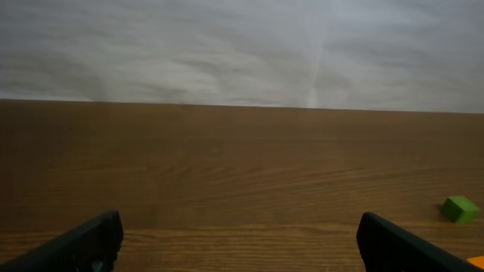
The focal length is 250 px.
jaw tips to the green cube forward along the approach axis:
20.0 centimetres
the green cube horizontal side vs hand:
Right
